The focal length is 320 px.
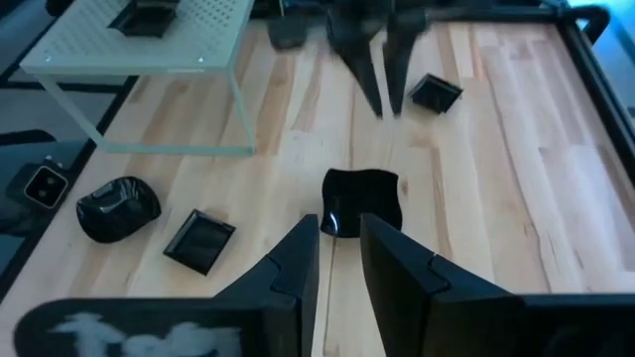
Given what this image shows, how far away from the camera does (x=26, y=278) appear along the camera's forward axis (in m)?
0.369

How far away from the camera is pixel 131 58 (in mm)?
339

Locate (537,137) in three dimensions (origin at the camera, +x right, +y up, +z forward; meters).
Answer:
(0.306, 0.054, 0.440)

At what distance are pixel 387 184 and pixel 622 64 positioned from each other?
18.33 inches

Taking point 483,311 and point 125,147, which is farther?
point 125,147

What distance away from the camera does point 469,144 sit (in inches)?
17.30

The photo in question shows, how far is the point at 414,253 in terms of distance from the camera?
0.247ft

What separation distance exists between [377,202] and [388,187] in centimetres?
2.4

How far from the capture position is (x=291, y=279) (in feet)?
0.210

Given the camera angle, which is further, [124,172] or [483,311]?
[124,172]

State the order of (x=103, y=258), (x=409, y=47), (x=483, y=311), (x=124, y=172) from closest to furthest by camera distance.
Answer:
1. (x=483, y=311)
2. (x=409, y=47)
3. (x=103, y=258)
4. (x=124, y=172)

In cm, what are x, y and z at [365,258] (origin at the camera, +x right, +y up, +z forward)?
(1.5, -2.5, 9.9)

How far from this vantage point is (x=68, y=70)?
0.341 meters

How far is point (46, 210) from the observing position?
40.4 cm

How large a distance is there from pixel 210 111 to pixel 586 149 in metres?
0.534

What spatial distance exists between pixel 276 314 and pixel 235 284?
2.4 centimetres

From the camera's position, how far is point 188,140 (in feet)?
1.548

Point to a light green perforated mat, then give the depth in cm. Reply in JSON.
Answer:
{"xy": [214, 24], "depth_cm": 36.5}

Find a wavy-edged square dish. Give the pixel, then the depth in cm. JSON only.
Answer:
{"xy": [362, 202], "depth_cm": 37.2}
